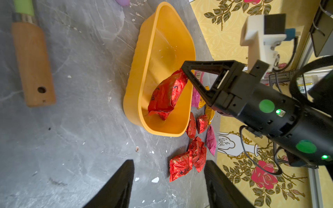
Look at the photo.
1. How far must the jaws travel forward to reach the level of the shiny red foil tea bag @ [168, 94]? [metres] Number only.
0.123
